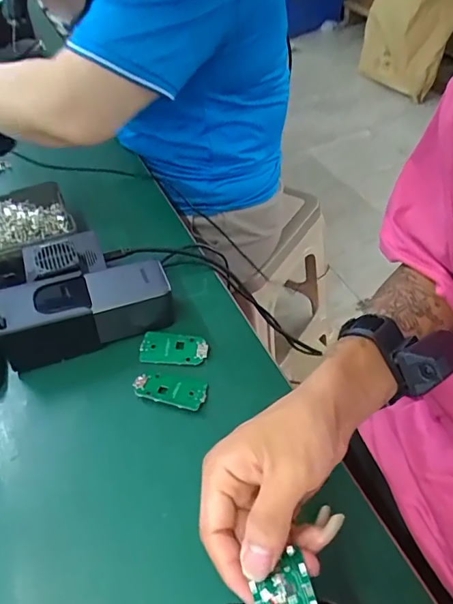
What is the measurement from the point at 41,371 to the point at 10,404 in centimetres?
3.9

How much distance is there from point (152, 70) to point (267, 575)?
0.53 m

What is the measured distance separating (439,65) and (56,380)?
2.37 metres

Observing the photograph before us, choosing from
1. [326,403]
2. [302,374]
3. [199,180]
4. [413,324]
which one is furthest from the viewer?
[302,374]

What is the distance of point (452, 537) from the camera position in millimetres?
386

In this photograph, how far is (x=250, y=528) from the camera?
0.26 meters

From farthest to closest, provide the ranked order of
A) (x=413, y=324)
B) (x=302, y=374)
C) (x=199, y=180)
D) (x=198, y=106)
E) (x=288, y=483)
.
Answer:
(x=302, y=374), (x=199, y=180), (x=198, y=106), (x=413, y=324), (x=288, y=483)

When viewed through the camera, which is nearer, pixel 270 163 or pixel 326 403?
pixel 326 403

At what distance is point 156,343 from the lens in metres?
0.45

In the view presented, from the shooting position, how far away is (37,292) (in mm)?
431

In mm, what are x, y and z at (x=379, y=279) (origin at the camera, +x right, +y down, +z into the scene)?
(555, -80, 1693)

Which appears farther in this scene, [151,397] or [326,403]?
[151,397]

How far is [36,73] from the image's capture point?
55.7 centimetres

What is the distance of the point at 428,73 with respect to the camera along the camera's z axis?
85.41 inches

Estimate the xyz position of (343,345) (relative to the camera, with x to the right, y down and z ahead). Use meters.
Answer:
(0.088, 0.033, 0.352)

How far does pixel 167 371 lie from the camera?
1.411 ft

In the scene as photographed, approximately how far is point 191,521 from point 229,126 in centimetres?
53.9

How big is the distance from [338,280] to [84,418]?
1.11 meters

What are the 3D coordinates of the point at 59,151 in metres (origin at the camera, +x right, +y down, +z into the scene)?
(-0.210, -0.190, 0.589)

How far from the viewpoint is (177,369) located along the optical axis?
1.420 feet

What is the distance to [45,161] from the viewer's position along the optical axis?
2.049 ft

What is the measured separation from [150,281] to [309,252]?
638mm
